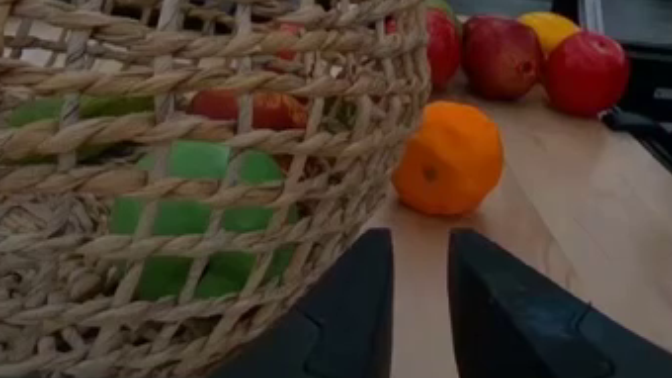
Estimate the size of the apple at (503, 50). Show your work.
Actual size ≈ 8.2 cm
Edge pixels: (503, 18), (503, 99)
Size in the image = 99 - 18 = 81 px
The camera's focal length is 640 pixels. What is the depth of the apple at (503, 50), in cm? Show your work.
Depth = focal length × actual size / size in the image = 640 × 8.2 / 81 = 64.8 cm
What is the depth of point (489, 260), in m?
0.092
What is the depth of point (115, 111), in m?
0.117
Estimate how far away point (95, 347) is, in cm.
12.4
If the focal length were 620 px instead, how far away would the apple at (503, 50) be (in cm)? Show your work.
Depth = focal length × actual size / size in the image = 620 × 8.2 / 81 = 62.8 cm
